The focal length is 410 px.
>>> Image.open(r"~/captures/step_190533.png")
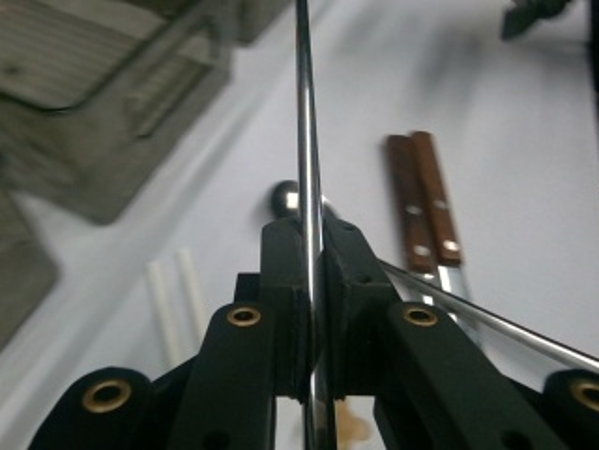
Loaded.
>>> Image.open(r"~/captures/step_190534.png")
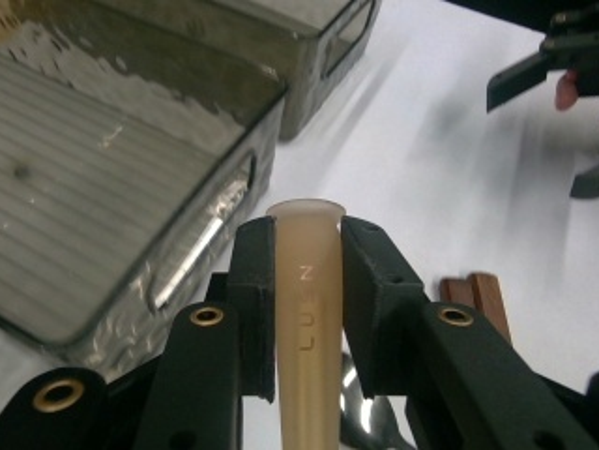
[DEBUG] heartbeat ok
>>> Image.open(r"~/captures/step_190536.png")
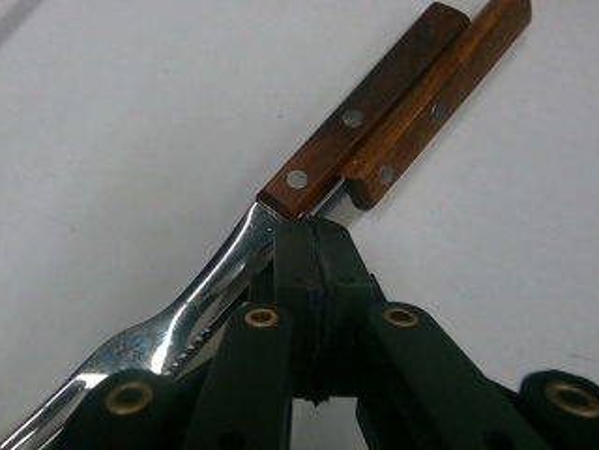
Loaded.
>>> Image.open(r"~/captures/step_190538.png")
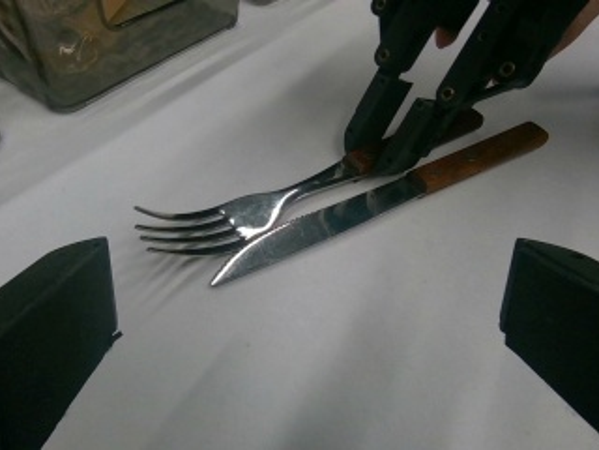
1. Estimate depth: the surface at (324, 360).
14.0 cm
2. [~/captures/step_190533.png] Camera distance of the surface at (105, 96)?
15.8 cm
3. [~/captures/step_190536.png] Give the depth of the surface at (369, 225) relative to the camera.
12.0 cm
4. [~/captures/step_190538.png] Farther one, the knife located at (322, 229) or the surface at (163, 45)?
The surface at (163, 45)
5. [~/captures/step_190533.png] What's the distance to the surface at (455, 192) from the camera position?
26.3 cm
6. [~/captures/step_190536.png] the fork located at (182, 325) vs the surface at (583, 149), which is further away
The surface at (583, 149)
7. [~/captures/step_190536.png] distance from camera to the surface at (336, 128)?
12.1 cm
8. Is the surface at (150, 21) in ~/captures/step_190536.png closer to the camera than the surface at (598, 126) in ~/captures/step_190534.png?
Yes
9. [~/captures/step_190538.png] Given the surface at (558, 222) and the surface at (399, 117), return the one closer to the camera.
The surface at (558, 222)
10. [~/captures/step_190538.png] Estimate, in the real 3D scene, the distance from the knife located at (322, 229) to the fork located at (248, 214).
3.3 cm
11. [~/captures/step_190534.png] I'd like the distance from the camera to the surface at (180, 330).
6.4 cm
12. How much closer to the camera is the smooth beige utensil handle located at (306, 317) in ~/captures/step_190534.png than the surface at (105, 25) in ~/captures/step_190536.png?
6.9 cm
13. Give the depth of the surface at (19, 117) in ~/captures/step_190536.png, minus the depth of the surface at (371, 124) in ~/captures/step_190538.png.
-7.4 cm
